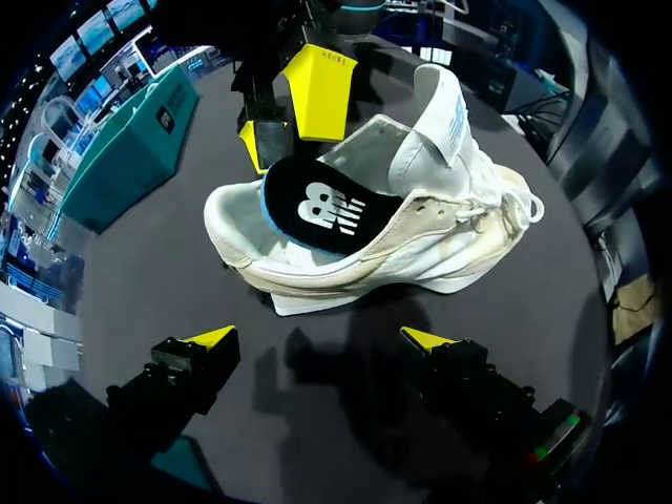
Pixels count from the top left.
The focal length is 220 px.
Of the pair the point at <473, 281> and the point at <159, 177>, the one farther out is the point at <159, 177>.
For the point at <264, 415> versus the point at <234, 234>, the deeper object is the point at <264, 415>.
Looking through the camera, the point at <212, 202> is about 105 mm away.
In this image, the depth of the point at <411, 342> is roughly 89 mm.
Looking through the camera, the point at <386, 429> is about 144 mm away.
A straight line from the point at <411, 342> to the point at <473, 281> would be 134 mm long.
